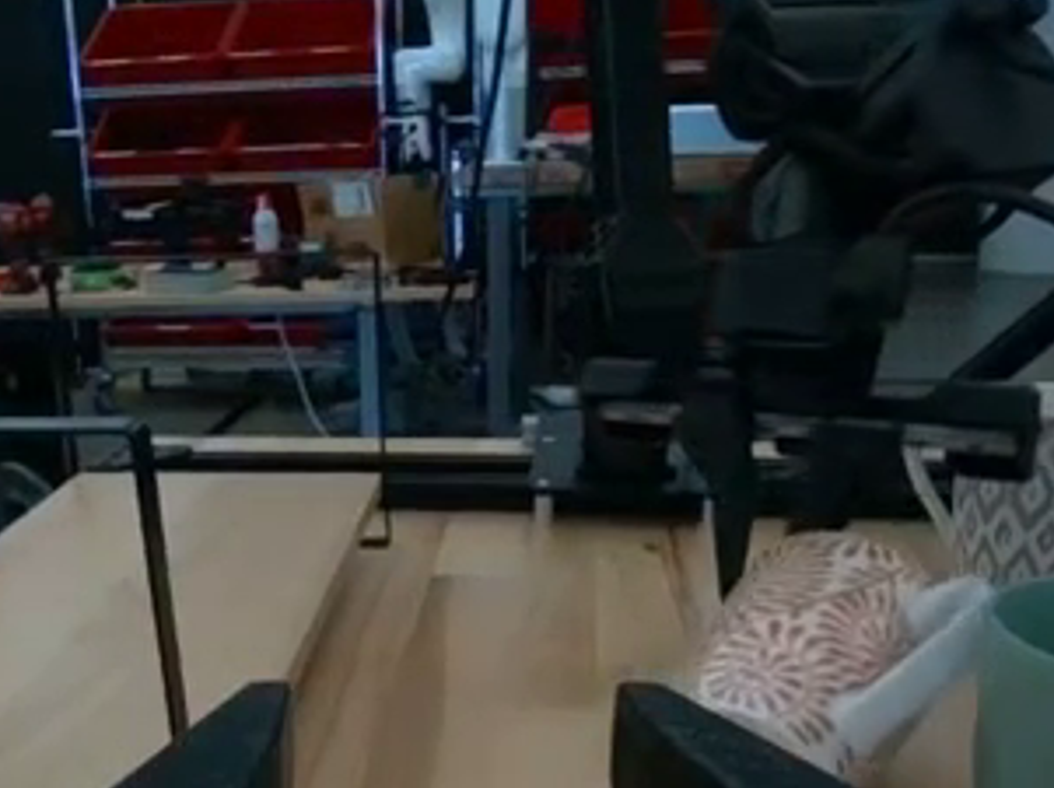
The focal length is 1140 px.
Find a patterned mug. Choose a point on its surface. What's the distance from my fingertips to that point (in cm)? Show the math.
Where the fingertips would meet: at (474, 746), depth: about 11.0 cm
Patterned mug: at (838, 646), depth: about 37.6 cm
Forward = object depth - fingertip depth = 37.6 - 11.0 = 26.6 cm
Right of the fingertips: about 14.6 cm
Down from the fingertips: about 1.3 cm
Distance = sqrt(forward^2 + right^2 + down^2) = sqrt(26.6^2 + 14.6^2 + 1.3^2) = 30.4 cm
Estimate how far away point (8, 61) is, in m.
3.945
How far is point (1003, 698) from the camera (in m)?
0.348
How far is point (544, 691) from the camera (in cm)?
52.4
